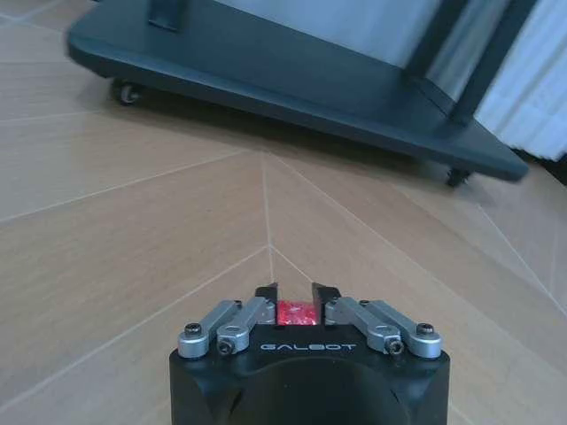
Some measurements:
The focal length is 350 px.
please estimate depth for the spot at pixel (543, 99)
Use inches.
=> 30.9 inches
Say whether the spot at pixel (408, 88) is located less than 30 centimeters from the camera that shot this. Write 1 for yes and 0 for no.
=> 0
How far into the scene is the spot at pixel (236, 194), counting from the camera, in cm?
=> 41.3 centimeters
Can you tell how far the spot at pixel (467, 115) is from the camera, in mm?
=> 622 millimeters
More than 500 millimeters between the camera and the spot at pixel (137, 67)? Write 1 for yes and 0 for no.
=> 0
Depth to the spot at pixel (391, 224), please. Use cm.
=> 47.6 centimeters
